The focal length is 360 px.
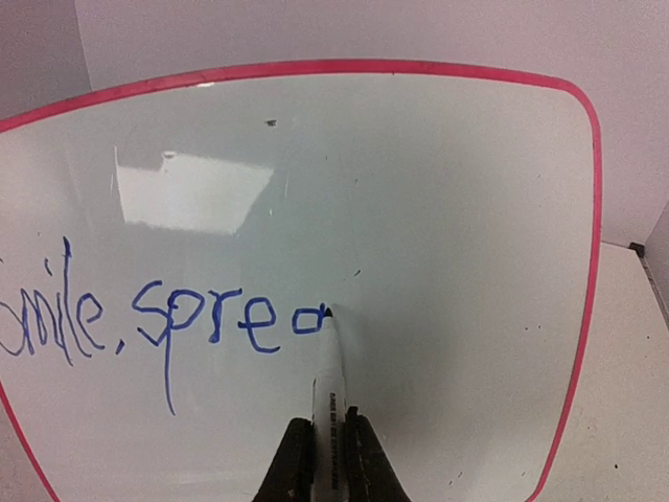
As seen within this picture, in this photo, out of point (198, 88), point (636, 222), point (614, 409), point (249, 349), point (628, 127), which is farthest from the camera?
point (636, 222)

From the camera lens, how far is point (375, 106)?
13.4 centimetres

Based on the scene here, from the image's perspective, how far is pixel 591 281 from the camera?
156mm

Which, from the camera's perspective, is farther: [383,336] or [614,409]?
[614,409]

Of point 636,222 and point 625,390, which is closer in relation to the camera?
point 625,390

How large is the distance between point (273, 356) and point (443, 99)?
0.130m

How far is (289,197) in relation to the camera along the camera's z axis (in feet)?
0.454

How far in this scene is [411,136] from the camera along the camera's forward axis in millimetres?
137

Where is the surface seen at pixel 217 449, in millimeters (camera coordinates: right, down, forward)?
(-54, 98, 156)

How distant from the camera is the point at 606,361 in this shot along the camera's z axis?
0.987ft

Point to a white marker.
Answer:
(329, 388)

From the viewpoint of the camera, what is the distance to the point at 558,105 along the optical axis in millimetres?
139

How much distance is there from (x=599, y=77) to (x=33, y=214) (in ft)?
1.932

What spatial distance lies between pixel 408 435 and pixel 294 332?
0.080 m

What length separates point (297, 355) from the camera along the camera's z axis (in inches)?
5.90

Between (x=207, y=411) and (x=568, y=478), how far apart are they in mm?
294

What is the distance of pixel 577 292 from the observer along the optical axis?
0.512ft

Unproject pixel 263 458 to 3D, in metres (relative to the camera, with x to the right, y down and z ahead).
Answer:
(-0.031, 0.103, 0.158)
